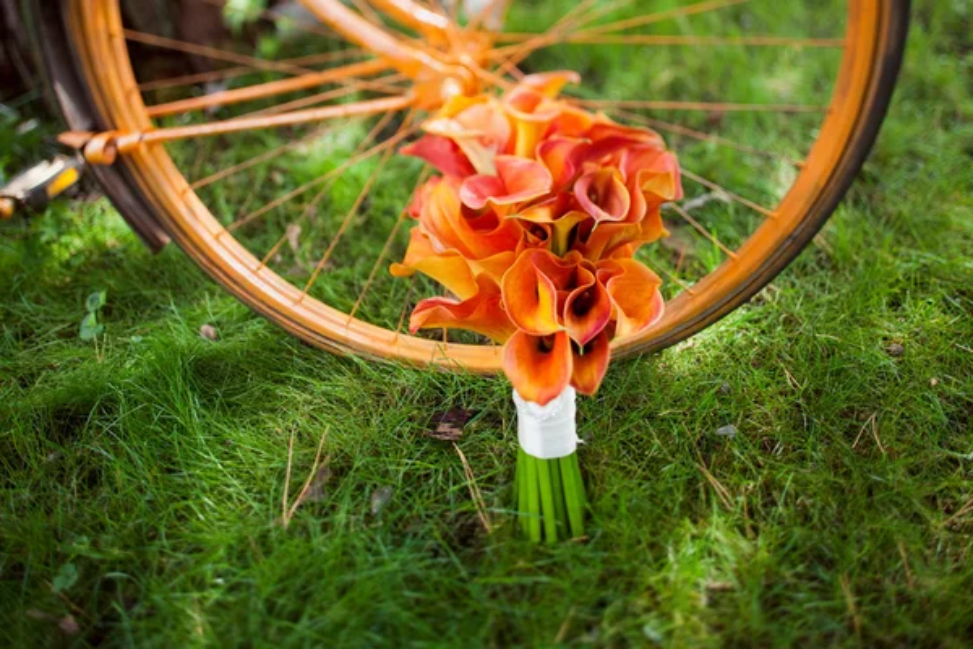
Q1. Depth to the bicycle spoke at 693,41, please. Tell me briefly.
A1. Roughly 108.0 centimetres.

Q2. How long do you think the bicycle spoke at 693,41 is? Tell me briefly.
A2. Best guess, 27.8 centimetres.

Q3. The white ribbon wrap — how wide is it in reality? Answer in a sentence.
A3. My estimate is 3.8 centimetres.

